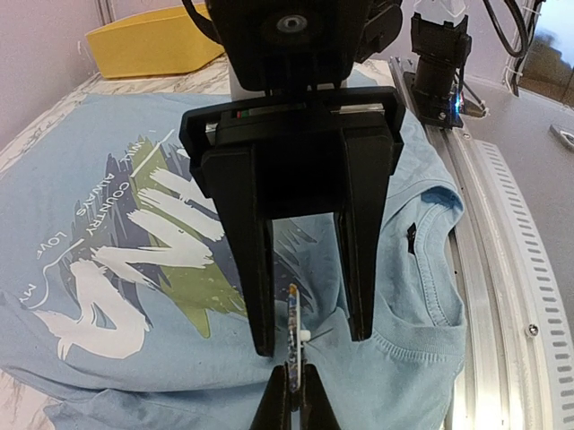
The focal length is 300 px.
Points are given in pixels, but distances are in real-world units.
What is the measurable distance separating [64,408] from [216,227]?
0.184 meters

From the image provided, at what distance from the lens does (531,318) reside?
18.4 cm

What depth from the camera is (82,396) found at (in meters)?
0.131

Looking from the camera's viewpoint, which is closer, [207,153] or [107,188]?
[207,153]

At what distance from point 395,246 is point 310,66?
168mm

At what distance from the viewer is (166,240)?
237mm

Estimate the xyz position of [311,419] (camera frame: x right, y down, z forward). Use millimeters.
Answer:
(5, 47, 61)

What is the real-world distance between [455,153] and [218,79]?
397mm

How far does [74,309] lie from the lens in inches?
7.08

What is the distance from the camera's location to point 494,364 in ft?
0.539

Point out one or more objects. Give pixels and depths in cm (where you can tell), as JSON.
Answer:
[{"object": "brooch", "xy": [294, 313]}, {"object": "metal rail", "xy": [502, 269], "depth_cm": 21.7}]

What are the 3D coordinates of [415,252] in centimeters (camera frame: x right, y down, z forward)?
(9.4, 2.4, 21.7)

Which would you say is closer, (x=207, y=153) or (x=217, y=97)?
(x=207, y=153)

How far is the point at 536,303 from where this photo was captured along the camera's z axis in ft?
0.633

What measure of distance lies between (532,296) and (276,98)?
253mm

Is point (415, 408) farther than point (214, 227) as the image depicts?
No

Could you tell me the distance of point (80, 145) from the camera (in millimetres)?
351

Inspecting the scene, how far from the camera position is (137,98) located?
43.8 cm
